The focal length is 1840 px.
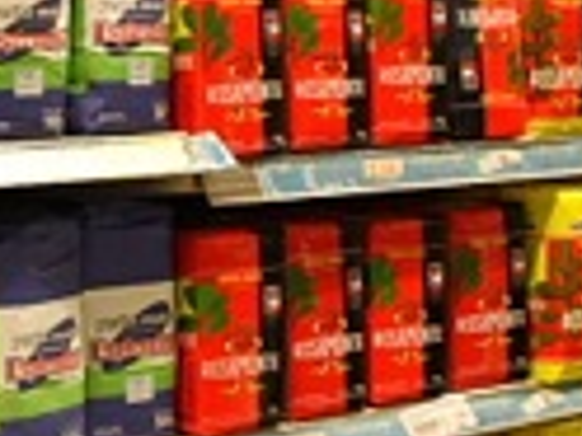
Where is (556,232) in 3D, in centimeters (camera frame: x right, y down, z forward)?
(32, 2, 240)

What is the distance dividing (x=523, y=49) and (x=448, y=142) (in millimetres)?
169

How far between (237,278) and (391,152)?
0.87 feet

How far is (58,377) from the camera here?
1.95 metres

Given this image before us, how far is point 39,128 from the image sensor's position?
191cm

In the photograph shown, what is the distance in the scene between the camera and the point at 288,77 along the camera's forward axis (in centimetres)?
212

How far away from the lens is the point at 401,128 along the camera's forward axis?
2.24 metres

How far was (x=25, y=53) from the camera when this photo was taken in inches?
73.9

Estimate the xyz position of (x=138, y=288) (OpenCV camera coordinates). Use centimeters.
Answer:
(-17, 8, 203)

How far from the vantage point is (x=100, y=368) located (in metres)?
2.01

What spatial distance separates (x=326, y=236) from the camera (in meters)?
2.19

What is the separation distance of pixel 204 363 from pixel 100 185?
239mm

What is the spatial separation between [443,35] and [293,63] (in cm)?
24

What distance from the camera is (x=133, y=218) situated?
202 cm

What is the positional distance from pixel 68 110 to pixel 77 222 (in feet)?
0.40

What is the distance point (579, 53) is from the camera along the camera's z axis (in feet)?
7.98

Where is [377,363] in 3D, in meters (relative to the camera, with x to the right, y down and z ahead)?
(0.10, 0.17, 2.25)

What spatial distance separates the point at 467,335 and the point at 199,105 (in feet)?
1.66
